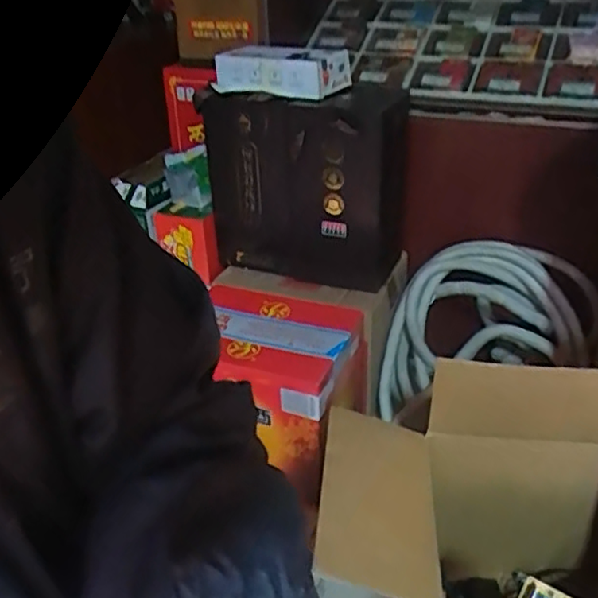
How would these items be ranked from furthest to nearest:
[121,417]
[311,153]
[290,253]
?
[290,253]
[311,153]
[121,417]

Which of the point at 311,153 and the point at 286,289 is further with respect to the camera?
the point at 286,289

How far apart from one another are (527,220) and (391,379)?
0.410 m

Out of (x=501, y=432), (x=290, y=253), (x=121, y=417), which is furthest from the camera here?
(x=290, y=253)

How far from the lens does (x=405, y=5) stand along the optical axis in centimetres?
130.8

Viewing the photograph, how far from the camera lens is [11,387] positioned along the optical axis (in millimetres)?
238

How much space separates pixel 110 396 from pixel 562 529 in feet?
2.915

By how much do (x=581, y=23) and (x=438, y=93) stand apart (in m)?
0.263

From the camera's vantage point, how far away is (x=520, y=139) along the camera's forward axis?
3.682 feet

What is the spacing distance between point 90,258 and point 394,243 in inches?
37.12

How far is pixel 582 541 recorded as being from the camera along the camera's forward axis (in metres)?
0.966

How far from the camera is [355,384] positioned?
1.167m

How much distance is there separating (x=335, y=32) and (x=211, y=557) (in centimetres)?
125.4

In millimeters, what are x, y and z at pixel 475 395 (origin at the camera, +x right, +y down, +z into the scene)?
(235, 129, 847)

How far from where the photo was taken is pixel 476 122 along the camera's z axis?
114.4cm

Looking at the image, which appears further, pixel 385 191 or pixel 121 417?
pixel 385 191

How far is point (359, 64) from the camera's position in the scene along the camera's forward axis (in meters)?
1.202

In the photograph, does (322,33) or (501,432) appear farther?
(322,33)

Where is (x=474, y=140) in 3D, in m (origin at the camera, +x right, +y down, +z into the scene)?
(0.323, -0.292, 1.172)

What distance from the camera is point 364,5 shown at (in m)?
1.326

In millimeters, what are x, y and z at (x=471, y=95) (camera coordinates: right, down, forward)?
(309, -365, 1137)

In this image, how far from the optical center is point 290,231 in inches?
48.01

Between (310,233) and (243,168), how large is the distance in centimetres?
17.5
